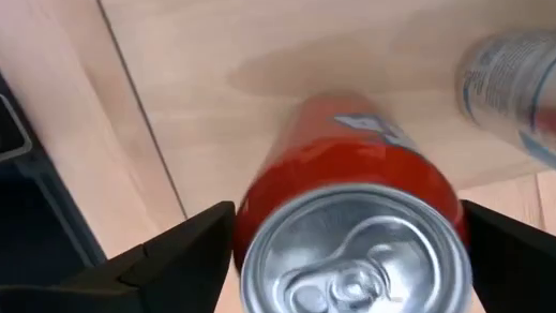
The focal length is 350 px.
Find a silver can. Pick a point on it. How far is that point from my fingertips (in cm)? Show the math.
Where the fingertips would meet: pixel (348, 212), depth ≈ 10.9 cm
Silver can: pixel (356, 273), depth ≈ 8.2 cm
Forward = object depth − fingertip depth = 8.2 − 10.9 = -2.7 cm
Right of the fingertips ≈ -0.1 cm
Down from the fingertips ≈ 1.0 cm
Total distance = √(forward² + right² + down²) = √((-2.7)² + (-0.1)² + 1.0²) = 2.9 cm
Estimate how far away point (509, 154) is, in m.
0.201
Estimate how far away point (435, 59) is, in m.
0.189
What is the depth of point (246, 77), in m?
0.197
